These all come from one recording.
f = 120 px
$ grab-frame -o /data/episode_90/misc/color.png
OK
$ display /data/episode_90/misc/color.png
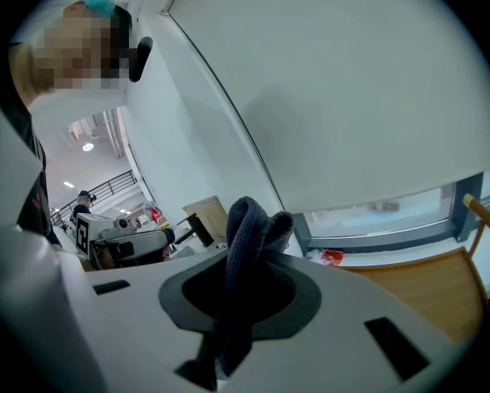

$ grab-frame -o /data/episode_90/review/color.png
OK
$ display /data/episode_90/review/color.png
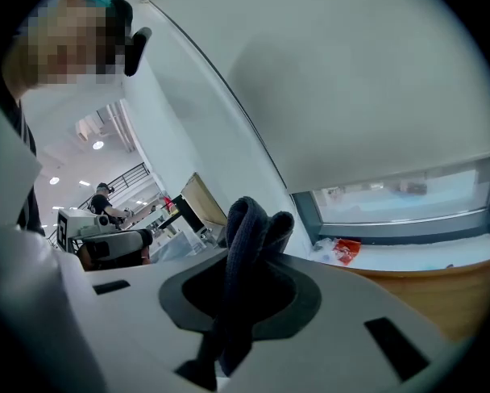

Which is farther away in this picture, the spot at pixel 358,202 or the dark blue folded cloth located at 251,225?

The spot at pixel 358,202

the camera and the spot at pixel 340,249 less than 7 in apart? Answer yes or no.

No

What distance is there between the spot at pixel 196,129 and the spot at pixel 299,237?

22.5 in

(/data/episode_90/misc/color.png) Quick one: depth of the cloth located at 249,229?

3.3 in

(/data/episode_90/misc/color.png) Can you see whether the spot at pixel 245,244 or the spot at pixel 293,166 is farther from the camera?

The spot at pixel 293,166

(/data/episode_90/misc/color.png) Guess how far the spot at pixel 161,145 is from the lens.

31.2 in

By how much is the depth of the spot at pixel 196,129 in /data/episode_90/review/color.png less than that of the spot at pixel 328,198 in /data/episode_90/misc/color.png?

3.9 in

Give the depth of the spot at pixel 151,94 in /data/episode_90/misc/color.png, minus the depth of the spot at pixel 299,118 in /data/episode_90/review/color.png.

12.5 in

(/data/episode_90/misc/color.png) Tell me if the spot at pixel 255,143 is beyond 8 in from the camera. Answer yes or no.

Yes

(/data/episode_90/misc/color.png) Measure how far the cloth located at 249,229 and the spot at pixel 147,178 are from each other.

81.6 in

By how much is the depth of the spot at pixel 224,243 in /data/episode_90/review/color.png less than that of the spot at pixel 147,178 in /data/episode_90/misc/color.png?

47.7 in

